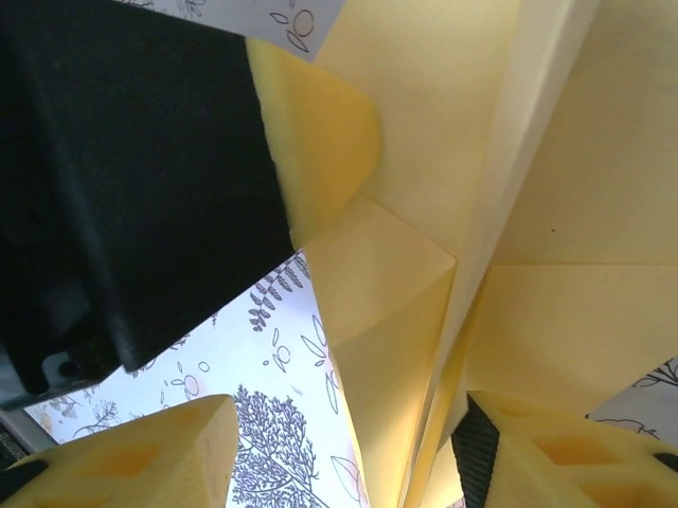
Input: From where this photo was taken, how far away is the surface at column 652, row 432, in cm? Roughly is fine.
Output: 9 cm
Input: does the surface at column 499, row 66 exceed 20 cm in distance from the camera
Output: no
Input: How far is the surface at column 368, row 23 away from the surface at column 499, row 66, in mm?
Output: 38 mm
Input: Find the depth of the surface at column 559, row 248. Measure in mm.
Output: 92 mm
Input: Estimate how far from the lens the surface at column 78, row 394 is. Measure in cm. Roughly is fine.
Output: 24 cm
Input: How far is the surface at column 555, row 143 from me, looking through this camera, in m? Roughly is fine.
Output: 0.09 m
